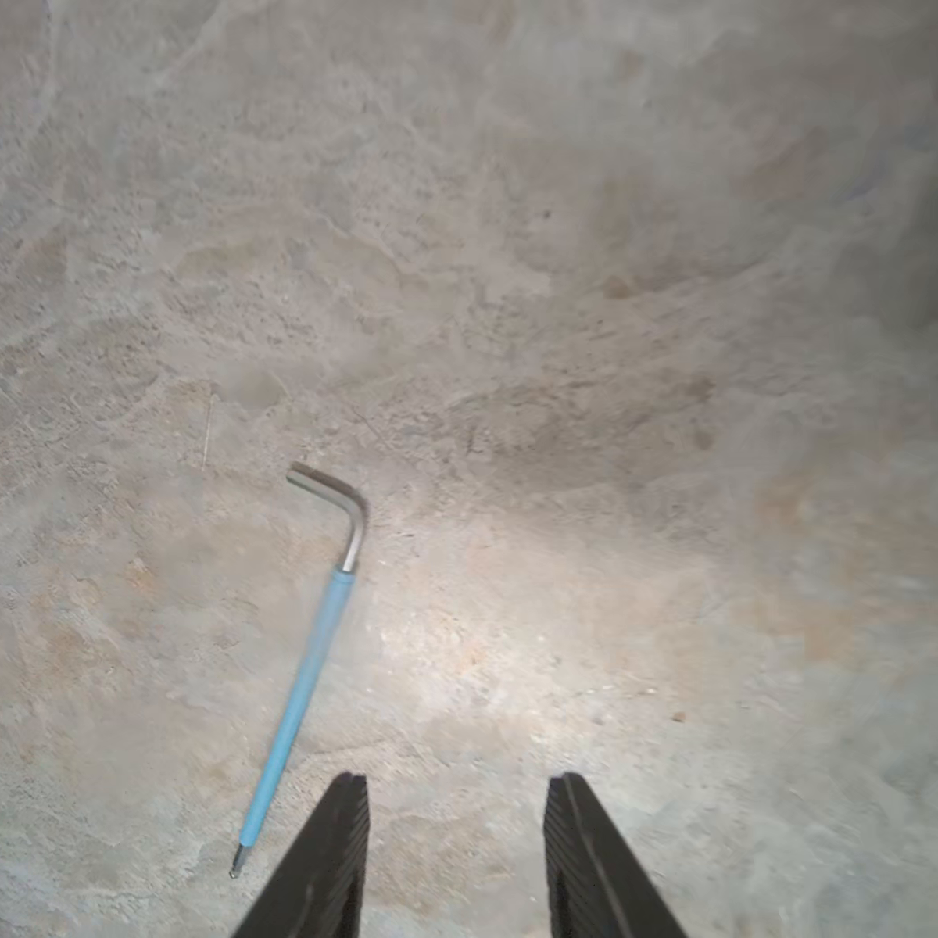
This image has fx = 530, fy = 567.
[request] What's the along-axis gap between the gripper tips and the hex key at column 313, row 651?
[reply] Still 2.8 inches.
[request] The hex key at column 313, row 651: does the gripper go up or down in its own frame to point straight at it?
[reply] Move down.
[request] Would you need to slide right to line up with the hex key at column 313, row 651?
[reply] No
